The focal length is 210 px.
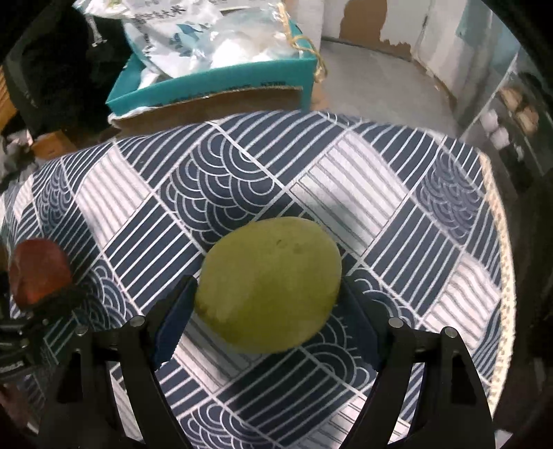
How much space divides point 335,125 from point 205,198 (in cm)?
11.7

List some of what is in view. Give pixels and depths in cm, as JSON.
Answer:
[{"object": "green fruit", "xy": [270, 283], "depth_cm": 8.4}]

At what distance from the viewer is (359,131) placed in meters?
0.152

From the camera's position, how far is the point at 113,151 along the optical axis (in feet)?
0.499

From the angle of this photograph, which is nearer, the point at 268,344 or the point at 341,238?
the point at 268,344

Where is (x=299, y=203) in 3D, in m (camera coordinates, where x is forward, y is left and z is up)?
(0.150, -0.023, 0.014)

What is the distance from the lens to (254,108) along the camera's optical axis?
32.3cm

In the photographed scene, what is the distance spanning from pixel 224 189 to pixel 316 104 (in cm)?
33.9

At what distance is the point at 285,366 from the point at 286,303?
7.5 cm

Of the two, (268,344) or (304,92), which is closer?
(268,344)

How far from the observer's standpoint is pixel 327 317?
9.4cm

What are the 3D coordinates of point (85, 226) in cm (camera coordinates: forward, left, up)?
(15.0, 17.5, -0.3)

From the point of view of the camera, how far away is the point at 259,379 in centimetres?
11.8

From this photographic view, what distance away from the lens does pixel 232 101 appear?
30.0 cm

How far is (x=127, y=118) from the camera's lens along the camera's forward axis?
272 millimetres

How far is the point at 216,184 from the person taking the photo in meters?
0.153

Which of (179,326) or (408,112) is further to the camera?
(408,112)

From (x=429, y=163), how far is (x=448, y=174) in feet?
0.082
